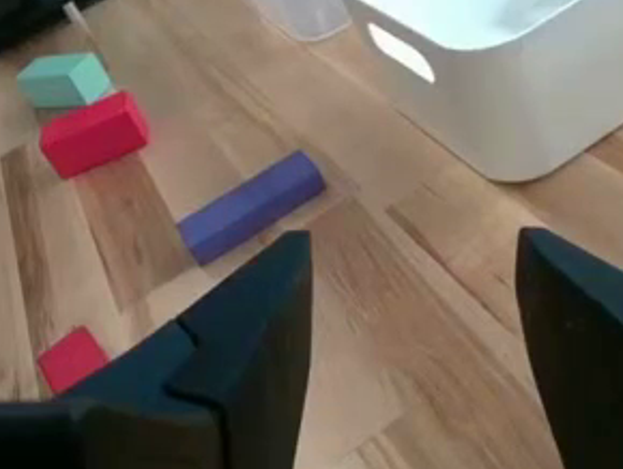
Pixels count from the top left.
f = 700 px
If the white bin at (542, 35) were pushed to the left in the image, would it end up nearer the photo's centre?
A. yes
B. no
A
If the image were mirrored left to right before planning, on which side, left or right, would the red block at (97, 132) appear?
A. left
B. right
B
If you swept your gaze across the photo from one side edge to the other, which edge, left or right, should you start from to reach the red block at (97, 132) as early as possible?
A. left
B. right
A
With x increasing rightward, is the step dx from the white bin at (542, 35) to the image centre positive?
A. yes
B. no
B
